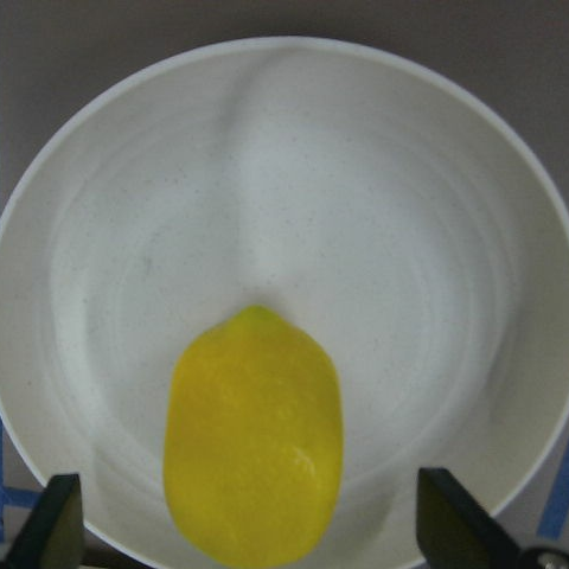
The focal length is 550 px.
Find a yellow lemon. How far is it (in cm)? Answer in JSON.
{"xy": [254, 427], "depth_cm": 15.3}
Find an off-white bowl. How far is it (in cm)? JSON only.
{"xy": [319, 180], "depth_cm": 18.5}
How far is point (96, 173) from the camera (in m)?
0.183
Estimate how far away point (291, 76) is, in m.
0.165
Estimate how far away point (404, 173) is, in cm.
18.0
